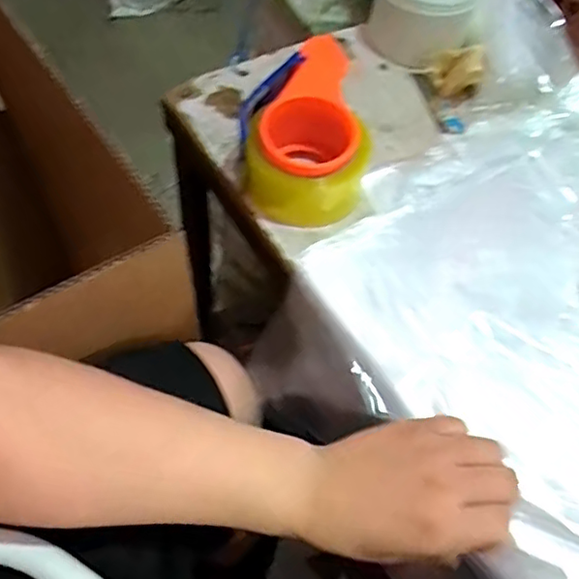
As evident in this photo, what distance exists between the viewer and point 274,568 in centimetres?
96.9

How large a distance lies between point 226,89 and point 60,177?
52.9 centimetres

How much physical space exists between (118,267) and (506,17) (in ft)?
1.586

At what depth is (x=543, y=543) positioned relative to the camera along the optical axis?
1.260ft

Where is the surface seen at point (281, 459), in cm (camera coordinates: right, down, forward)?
(-0.5, 10.0, 36.1)

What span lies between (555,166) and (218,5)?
1.512 m

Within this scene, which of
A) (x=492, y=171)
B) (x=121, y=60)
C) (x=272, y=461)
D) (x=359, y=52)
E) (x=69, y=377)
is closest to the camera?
(x=69, y=377)

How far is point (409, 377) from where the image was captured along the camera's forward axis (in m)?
0.440

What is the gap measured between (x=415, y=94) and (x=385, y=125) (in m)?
0.061

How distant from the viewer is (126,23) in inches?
68.37

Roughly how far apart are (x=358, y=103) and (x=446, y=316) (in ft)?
0.872

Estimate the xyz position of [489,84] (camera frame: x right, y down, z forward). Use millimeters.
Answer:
(194, -199, 593)

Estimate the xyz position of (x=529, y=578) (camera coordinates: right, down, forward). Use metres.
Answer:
(0.149, 0.180, 0.381)

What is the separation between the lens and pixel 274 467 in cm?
35.6

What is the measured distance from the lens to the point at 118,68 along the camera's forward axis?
147.5 centimetres

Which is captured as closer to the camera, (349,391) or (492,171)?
(349,391)

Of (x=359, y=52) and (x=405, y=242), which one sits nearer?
(x=405, y=242)

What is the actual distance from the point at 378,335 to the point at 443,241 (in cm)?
10.4

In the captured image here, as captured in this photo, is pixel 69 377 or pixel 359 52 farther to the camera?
pixel 359 52

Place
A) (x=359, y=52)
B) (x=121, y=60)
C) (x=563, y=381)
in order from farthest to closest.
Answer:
1. (x=121, y=60)
2. (x=359, y=52)
3. (x=563, y=381)

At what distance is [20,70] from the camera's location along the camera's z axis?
0.829 meters

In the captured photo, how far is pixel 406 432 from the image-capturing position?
39.3cm

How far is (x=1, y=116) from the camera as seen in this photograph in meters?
0.873
